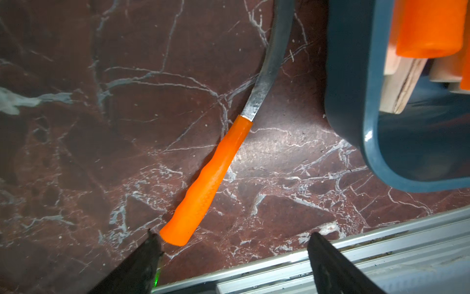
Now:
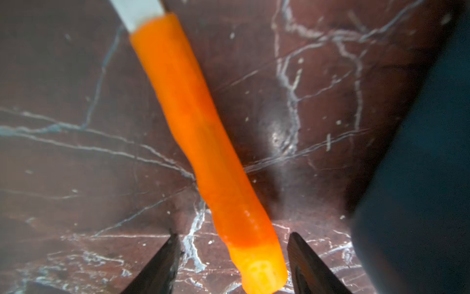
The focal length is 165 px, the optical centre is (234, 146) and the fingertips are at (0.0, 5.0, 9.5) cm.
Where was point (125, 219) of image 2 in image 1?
[182, 134]
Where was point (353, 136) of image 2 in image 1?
[306, 48]
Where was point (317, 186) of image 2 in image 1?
[295, 90]
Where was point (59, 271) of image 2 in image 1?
[145, 184]
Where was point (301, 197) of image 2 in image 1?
[287, 101]
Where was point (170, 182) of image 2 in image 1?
[204, 101]
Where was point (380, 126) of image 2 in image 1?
[321, 38]
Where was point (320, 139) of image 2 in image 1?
[286, 54]
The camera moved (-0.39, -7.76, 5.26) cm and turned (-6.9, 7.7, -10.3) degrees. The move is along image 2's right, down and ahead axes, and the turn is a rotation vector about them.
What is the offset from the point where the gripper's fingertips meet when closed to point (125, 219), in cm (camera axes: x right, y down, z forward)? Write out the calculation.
Same point in image 1: (182, 134)
Lens distortion: small
Without the rotation = (182, 134) rotated by (6.9, -7.7, 10.3) degrees = (160, 101)
Disparity in y = 101 - 219 = -118 px
Pixels from centre = 101 - 146 = -45 px
Depth = (focal length * move down - pixels from centre * move ahead) / disparity = (165 * (-7.76) - (-45) * 5.26) / (-118) = (-1280.4 - (-236.7)) / (-118) = -1043.7 / (-118) = 8.8 cm
Right of the camera ≈ -5.8 cm
Down from the camera ≈ 3.6 cm
Offset = (right, down, depth) - fingertips = (-5.8, 3.6, 8.8) - (0.0, 5.0, 9.5) = (-5.8, -1.4, -0.7) cm
Would the fingertips close on that exact spot? no
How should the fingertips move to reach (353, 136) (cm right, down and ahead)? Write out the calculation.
Same point in image 1: (306, 48)
Lens distortion: small, but non-square pixels can throw off triangulation
Depth by eye ≈ 8.2 cm
Right of the camera = (x - centre x) * depth / focal length = (353 - 234) * 8.2 / 165 = 5.9 cm
Down from the camera = (y - centre y) * depth / focal length = (136 - 146) * 8.2 / 165 = -0.5 cm
Offset = (right, down, depth) - fingertips = (5.9, -0.5, 8.2) - (0.0, 5.0, 9.5) = (5.9, -5.5, -1.3) cm
Would the fingertips close on that exact spot? no
